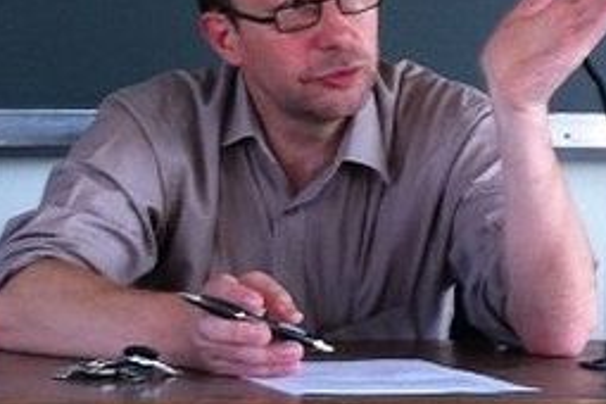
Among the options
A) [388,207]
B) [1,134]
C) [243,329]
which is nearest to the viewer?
[243,329]

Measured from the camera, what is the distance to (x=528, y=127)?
244cm

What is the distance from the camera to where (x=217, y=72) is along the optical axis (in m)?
2.94

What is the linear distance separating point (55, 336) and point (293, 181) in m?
0.51

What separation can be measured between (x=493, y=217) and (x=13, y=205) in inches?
37.9

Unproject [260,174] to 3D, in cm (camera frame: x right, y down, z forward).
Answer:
(-5, -3, 285)

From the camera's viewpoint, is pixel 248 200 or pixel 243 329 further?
pixel 248 200

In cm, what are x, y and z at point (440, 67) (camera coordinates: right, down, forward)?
(20, -20, 343)

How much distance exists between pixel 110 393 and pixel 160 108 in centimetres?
94

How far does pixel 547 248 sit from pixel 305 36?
1.45 ft

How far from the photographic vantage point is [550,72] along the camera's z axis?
2355 mm

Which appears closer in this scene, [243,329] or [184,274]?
[243,329]

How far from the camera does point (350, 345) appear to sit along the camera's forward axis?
2.63m

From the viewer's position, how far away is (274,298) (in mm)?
2249

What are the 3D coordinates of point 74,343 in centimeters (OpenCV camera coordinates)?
(-24, 15, 241)

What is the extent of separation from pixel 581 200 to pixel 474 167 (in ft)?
2.54

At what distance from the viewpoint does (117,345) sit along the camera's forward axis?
236 cm

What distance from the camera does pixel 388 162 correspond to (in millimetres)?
2831

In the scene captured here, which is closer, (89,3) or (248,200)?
(248,200)

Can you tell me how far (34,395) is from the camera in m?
1.92

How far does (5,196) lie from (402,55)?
620 millimetres

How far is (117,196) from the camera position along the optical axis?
2.72 meters

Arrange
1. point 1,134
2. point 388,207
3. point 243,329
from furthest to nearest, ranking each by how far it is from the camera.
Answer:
point 1,134
point 388,207
point 243,329
